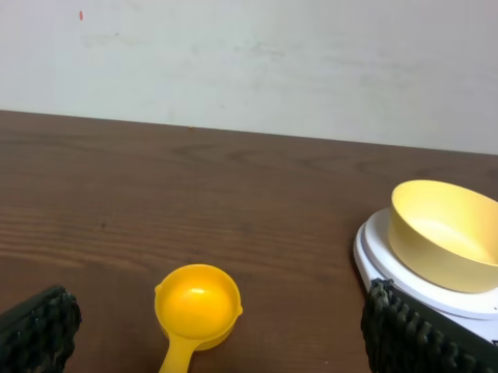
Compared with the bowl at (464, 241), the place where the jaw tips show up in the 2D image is lower.
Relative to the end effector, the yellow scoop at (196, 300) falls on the left.
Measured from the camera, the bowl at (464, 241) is 33.2 centimeters away.
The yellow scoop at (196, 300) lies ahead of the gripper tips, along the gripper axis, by 14.0 centimeters.
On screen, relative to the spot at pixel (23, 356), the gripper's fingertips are higher.
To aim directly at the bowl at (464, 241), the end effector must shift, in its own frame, down.
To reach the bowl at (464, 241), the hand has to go right.
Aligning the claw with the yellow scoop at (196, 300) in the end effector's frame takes 2.2 centimeters to the left and 13.8 centimeters down.
